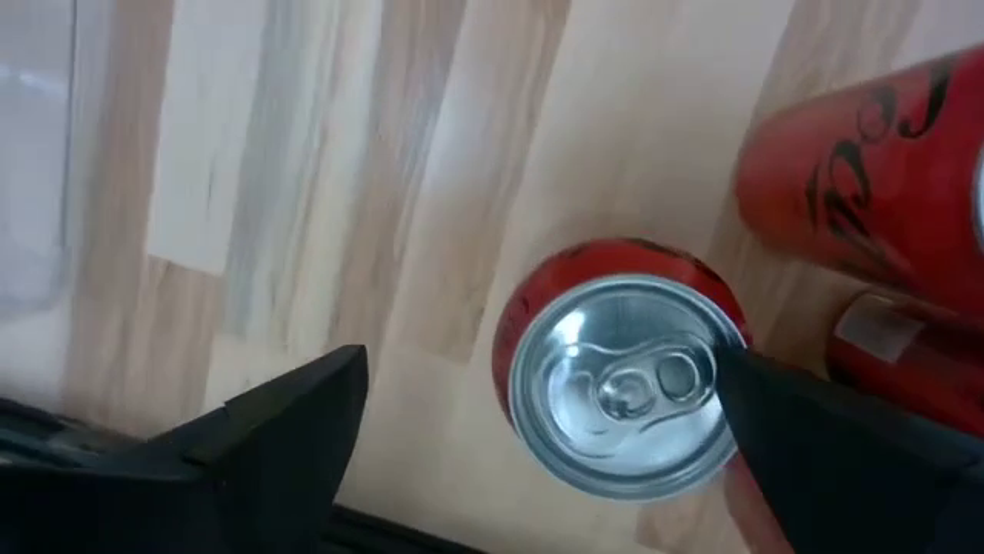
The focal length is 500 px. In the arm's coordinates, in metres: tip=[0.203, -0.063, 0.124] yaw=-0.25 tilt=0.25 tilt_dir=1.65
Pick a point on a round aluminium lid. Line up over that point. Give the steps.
Round aluminium lid: pixel (624, 383)
Where the gripper would land: (542, 354)
Error right in the image ≈ 0.020 m
Error up in the image ≈ -0.007 m
Image right, in the arm's axes = (cos(yaw), sin(yaw)) = (cos(-0.25), sin(-0.25)) = (0.969, -0.247)
Image up, in the arm's axes = (-sin(yaw), cos(yaw)) = (0.247, 0.969)
Move = error right * image right + error up * image up = 0.020 * (0.969, -0.247) + (-0.007) * (0.247, 0.969) = (0.018, -0.012) m
Goal = tip + move = (0.203, -0.063) + (0.018, -0.012) = (0.221, -0.075) m
Distance to move = sqrt(0.018^2 + (-0.012)^2) = 0.022 m
Already lined up (within 0.02 m)? 0.022 >= 0.02, so no
